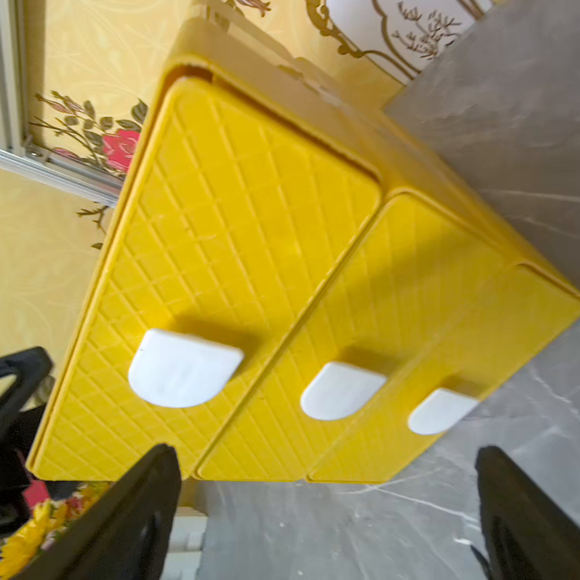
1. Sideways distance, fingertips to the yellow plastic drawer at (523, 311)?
0.097 metres right
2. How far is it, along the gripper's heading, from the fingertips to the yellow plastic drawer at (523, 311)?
0.084 metres
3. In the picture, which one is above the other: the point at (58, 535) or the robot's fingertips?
the robot's fingertips
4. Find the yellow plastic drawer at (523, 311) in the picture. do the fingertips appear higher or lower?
lower
